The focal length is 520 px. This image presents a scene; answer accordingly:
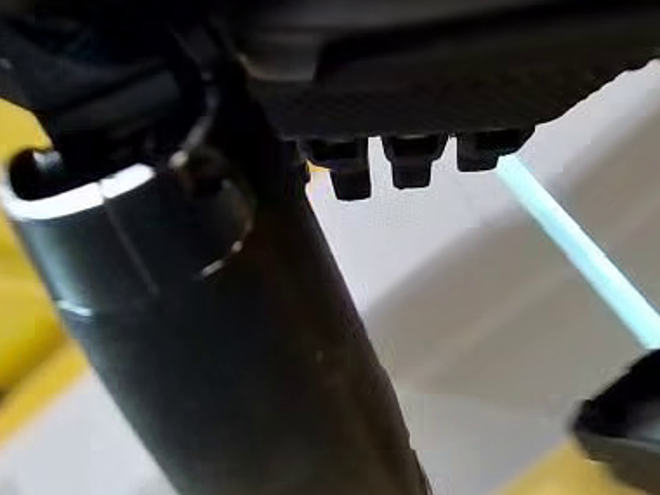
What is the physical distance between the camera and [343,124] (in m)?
0.060

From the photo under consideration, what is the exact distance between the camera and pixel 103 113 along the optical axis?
0.047 metres

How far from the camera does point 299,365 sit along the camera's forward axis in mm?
57

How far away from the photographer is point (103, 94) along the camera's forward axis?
0.046 meters

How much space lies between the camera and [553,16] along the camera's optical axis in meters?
0.046

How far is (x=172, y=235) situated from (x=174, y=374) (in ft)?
0.050

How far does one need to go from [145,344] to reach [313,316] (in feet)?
0.057

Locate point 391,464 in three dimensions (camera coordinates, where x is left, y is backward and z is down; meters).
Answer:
(-0.008, -0.063, 0.028)

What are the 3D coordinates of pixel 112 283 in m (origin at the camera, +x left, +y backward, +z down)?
(0.020, -0.049, 0.004)

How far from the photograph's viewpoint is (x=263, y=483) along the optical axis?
6.0cm

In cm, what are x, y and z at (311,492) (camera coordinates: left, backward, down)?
(0.2, -6.1, 3.0)

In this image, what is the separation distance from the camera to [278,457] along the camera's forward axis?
0.059 m

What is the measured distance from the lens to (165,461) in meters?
0.059

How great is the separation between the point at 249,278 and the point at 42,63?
0.93 inches

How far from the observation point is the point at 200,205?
4.8cm

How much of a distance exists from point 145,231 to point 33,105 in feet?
0.043

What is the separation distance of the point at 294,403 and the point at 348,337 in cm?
1.0
